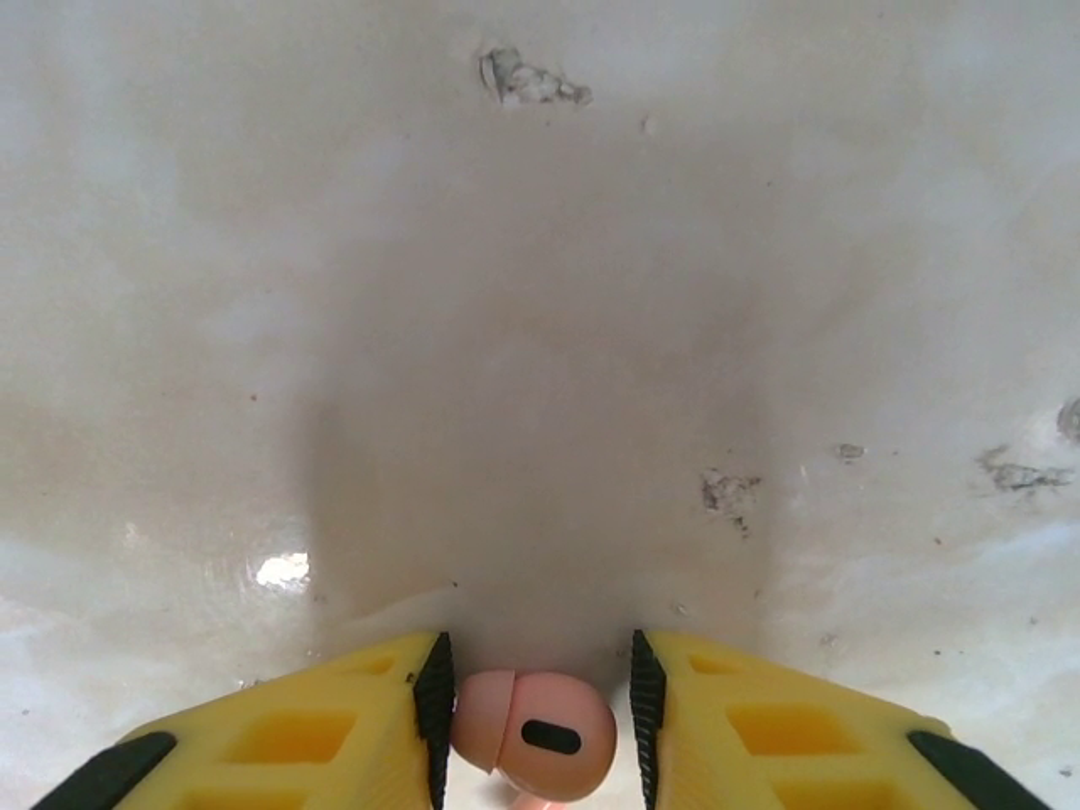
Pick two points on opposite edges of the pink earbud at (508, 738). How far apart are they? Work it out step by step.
Real size ≈ 2.2 cm
Edge pixels: (451, 735), (614, 746)
Size in pixels = √((614 - 451)² + (746 - 735)²) = 163 px
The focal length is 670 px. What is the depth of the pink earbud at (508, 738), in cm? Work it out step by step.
Depth = focal length · real size / size in pixels = 670 · 2.2 / 163 = 9.0 cm
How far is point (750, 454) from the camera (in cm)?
8.3
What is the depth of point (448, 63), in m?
0.068
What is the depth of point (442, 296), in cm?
7.6
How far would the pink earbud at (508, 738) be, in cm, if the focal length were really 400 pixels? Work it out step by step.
Depth = focal length · real size / size in pixels = 400 · 2.2 / 163 = 5.4 cm
